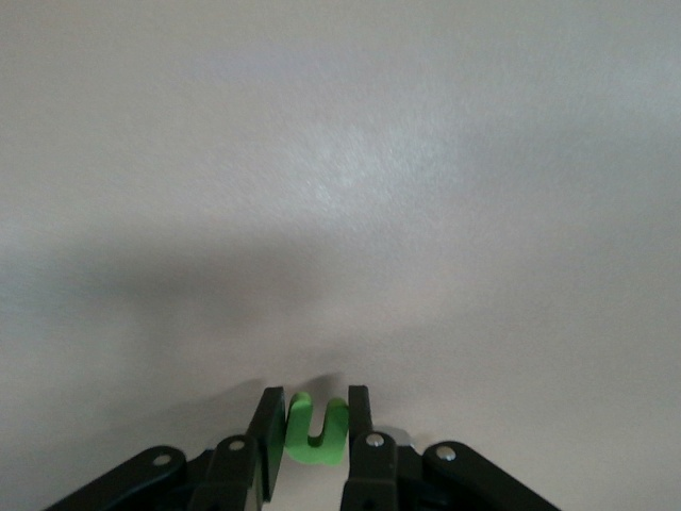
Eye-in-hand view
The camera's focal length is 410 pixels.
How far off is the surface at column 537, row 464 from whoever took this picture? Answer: 21.4 cm
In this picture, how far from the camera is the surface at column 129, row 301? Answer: 17.6 cm
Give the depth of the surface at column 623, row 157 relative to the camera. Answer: 18.8 cm
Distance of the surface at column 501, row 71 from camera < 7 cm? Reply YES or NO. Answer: NO
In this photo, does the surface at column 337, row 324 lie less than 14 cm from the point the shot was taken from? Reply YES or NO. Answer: NO
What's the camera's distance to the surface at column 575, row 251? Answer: 19.4 cm
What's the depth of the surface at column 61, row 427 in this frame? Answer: 18.3 cm
